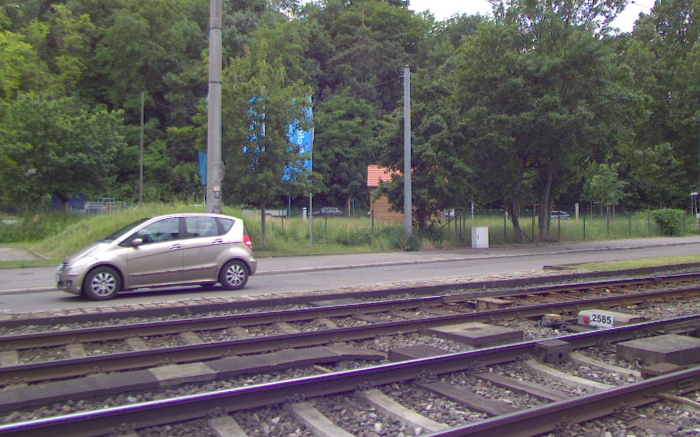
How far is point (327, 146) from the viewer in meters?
62.0

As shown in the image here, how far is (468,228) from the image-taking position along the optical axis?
27.0 metres

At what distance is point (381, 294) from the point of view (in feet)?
32.9

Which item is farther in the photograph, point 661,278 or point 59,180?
point 59,180

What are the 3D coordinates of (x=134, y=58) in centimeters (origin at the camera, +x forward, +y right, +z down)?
(6291, -2355, -1681)

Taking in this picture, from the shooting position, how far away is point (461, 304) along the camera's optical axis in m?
9.34

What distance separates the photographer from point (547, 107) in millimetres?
25510

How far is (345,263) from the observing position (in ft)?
59.3

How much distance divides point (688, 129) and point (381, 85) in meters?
35.6

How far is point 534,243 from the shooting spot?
86.8 feet

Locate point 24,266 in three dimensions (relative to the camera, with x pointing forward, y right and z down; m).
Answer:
(15.40, -8.61, 1.23)

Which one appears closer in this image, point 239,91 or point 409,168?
point 239,91

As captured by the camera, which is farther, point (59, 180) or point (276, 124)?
point (59, 180)

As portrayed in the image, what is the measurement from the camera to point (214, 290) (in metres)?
10.7

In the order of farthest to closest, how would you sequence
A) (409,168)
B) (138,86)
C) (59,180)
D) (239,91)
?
1. (138,86)
2. (59,180)
3. (409,168)
4. (239,91)

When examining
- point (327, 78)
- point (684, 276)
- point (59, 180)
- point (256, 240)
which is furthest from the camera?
point (327, 78)

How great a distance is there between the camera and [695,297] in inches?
389

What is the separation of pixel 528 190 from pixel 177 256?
2226 centimetres

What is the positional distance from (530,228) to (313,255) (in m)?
16.7

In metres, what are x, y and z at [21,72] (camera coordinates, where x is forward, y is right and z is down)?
(67.27, -38.46, -16.42)

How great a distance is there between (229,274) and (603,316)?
23.8 ft

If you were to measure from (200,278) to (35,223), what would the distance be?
84.7ft

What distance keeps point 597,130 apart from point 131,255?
837 inches
